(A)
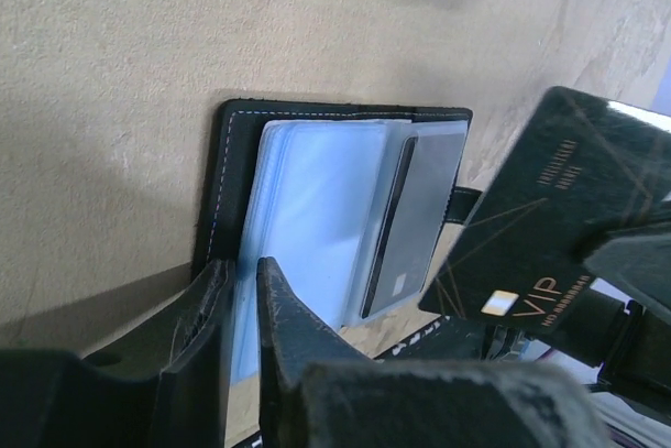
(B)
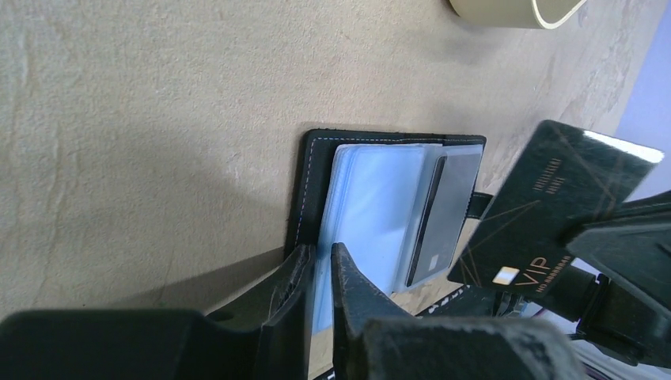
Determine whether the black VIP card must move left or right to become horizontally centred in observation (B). Left.
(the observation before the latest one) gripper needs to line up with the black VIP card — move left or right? Right.
